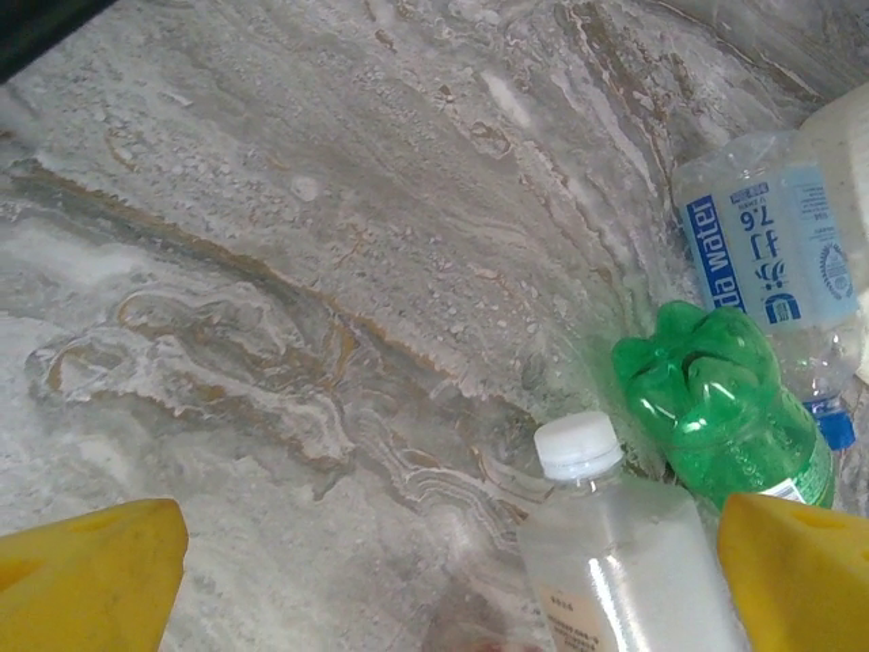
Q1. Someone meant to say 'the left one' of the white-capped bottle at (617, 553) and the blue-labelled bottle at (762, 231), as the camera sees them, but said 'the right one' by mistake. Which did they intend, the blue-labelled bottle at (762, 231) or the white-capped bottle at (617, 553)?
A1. The white-capped bottle.

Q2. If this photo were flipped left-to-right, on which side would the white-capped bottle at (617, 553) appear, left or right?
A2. Left.

